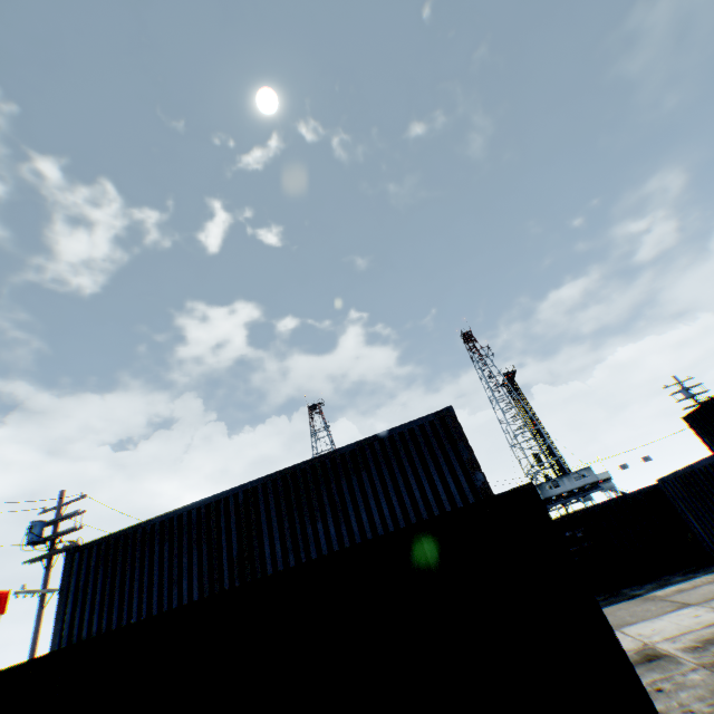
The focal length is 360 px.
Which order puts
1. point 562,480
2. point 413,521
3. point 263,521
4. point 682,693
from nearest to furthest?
point 682,693
point 413,521
point 263,521
point 562,480

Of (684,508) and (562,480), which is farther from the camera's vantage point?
(562,480)

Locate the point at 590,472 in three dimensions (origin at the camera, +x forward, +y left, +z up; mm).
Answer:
(43844, -28704, -14181)

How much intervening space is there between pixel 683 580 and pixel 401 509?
10991 millimetres

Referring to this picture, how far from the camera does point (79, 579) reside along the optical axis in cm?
1025

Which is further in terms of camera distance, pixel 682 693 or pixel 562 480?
pixel 562 480

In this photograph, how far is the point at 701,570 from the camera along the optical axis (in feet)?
41.3

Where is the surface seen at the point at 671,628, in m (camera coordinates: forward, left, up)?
(8.03, -7.06, -6.11)

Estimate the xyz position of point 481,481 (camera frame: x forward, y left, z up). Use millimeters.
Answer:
(8734, -3043, -3043)

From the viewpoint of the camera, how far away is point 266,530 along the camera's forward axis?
955 centimetres

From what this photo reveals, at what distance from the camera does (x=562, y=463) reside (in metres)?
48.5

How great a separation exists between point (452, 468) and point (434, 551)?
4688 millimetres

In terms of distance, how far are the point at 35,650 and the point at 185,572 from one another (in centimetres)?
878

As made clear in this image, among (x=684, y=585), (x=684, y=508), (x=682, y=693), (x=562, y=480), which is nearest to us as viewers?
(x=682, y=693)

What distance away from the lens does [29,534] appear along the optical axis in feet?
47.0

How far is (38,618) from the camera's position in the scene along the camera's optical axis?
43.0 ft

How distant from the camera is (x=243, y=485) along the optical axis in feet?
33.9

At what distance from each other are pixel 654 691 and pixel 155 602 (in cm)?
1070

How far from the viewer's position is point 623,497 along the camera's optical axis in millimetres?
15781

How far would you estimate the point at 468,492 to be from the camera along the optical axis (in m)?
8.73

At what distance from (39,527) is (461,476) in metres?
17.0

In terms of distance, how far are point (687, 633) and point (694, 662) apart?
1838 millimetres

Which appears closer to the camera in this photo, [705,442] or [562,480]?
[705,442]
